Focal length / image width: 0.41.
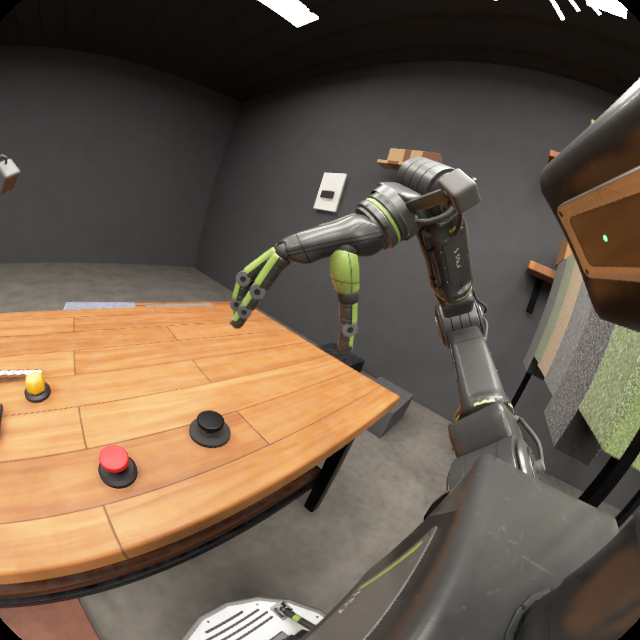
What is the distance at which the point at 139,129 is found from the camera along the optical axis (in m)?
3.17

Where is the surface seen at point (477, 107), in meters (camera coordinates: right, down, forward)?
(1.648, -2.224, 1.765)

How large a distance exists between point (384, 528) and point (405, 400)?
1068mm

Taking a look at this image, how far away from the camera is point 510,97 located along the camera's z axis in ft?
4.93

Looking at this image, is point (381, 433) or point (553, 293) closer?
point (553, 293)

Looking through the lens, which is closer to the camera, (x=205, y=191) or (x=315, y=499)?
(x=315, y=499)

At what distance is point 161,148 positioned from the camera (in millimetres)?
3699

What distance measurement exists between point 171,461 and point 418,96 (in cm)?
365.4

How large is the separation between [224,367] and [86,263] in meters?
5.02

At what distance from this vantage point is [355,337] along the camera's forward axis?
9.556 feet

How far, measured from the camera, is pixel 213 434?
0.48m

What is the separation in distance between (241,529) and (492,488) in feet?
3.16

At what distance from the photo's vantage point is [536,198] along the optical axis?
63.38 inches

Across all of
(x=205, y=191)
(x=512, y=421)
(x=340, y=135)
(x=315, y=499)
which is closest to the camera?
(x=512, y=421)

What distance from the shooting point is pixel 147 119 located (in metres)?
3.17

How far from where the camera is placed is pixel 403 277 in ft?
8.28

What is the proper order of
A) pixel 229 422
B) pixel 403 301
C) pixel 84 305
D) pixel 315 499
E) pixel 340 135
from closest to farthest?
pixel 229 422
pixel 315 499
pixel 84 305
pixel 403 301
pixel 340 135

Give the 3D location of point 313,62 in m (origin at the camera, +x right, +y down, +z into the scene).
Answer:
(-0.098, -3.866, 2.611)

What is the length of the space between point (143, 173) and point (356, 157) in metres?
4.00

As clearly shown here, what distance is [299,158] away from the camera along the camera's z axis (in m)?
3.31

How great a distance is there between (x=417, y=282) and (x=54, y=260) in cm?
584.6

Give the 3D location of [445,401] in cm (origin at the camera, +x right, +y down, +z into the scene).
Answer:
(122.3, 79.4, 228.7)
